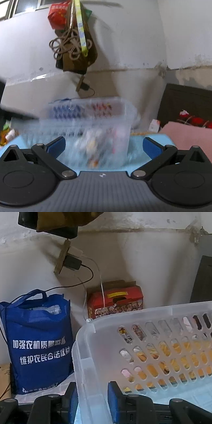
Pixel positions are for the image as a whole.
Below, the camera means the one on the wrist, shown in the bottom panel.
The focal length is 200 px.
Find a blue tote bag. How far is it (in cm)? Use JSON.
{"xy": [41, 350], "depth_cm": 68.2}
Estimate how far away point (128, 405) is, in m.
0.099
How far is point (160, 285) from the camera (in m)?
0.986
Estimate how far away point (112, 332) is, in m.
0.211
